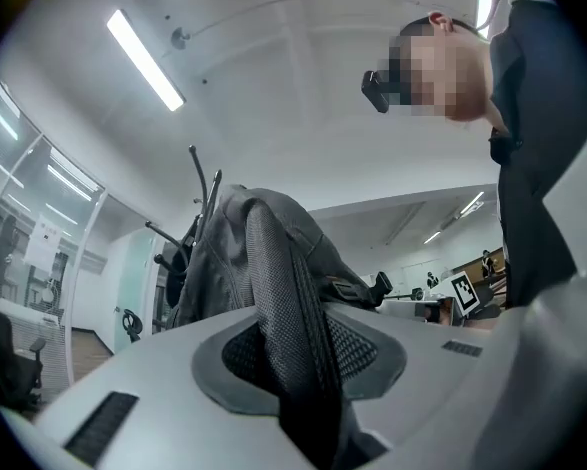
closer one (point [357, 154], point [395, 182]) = point [395, 182]
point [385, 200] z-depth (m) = 1.35
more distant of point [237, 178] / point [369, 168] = point [237, 178]
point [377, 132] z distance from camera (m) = 1.81
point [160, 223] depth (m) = 1.84
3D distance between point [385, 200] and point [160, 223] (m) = 2.96
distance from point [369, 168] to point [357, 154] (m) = 0.31
